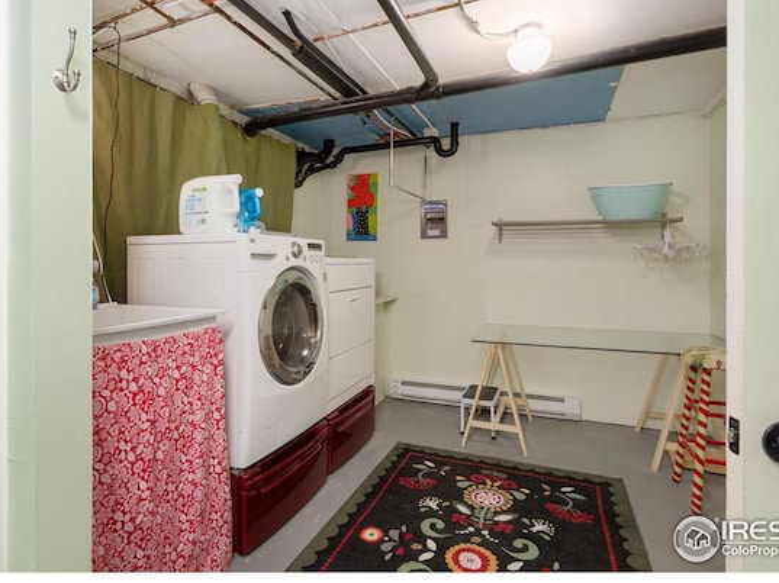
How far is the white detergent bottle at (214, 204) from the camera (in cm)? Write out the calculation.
Endpoints: (178, 204), (239, 204)
Real span ≈ 27.7 cm
Span in the image = 239 - 178 = 61 px
Focal length ≈ 400 px
Distance = focal length × real span / span in the image = 400 × 27.7 / 61 = 181.6 cm
